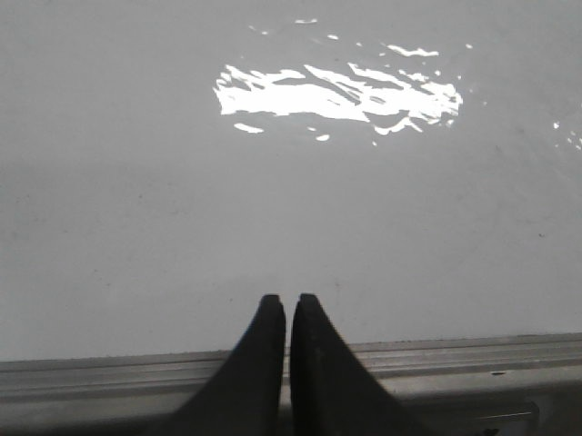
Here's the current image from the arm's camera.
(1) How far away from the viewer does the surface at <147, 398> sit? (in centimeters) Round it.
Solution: 16
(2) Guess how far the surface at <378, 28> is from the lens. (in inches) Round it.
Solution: 9
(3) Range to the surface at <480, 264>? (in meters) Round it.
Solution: 0.22
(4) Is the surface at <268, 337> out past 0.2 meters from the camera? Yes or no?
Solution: no
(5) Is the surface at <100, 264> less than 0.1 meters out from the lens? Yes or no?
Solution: no
